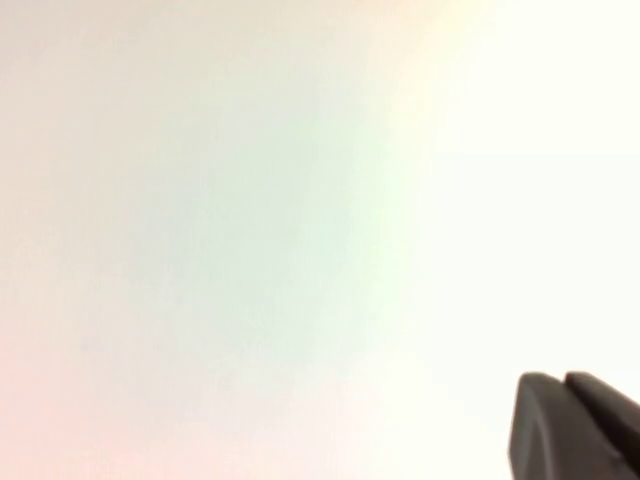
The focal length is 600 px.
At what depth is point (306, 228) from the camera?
0.368m

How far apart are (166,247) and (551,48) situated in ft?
0.847

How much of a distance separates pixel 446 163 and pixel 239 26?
0.147 meters

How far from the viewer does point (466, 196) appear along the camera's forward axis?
1.218 feet

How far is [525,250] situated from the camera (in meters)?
0.377

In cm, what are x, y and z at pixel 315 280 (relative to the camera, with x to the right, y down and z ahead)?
(0.2, 2.1, 37.2)

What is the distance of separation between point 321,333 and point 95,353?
0.454 feet

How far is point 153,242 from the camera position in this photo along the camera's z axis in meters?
0.364

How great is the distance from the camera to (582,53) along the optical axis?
362 millimetres

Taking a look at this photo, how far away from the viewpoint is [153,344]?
1.220ft

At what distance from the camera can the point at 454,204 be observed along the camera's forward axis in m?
0.371

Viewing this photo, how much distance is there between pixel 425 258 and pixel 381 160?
6.7 cm

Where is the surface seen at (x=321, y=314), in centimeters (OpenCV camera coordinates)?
(0.6, 4.2, 37.5)

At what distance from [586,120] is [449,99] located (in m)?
0.084

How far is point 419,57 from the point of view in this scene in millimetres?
359

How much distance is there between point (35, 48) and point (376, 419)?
301 mm

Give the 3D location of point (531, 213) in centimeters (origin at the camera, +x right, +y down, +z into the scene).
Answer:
(13.5, -2.1, 37.4)

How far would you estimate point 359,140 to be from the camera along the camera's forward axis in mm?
364
